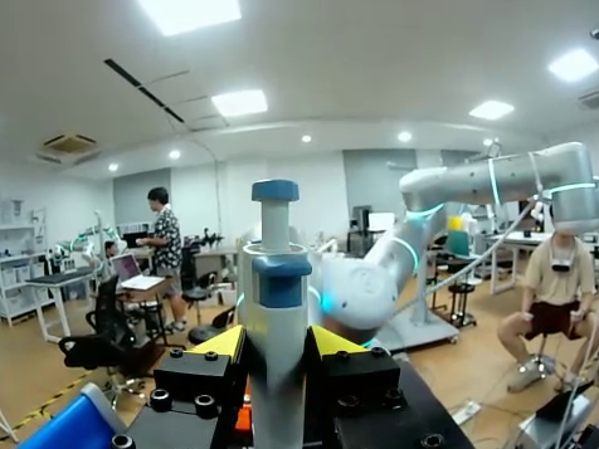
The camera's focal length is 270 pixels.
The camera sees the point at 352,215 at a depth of 17.5 ft.
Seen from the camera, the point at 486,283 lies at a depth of 11.2 ft.
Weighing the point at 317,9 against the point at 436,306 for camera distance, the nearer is the point at 317,9.
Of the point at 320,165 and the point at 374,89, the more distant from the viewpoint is the point at 320,165.
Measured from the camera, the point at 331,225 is 17.4 ft away.
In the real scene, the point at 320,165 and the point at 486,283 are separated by 12.6 ft, point to point.
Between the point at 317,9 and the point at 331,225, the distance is 13.8 ft.
